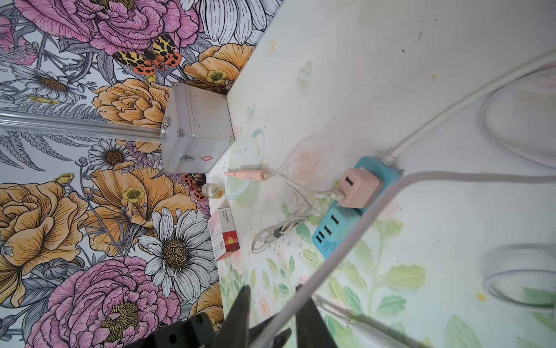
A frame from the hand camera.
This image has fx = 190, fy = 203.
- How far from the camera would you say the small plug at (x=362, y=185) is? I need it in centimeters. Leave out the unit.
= 22.0
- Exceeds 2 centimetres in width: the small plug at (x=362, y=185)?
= yes
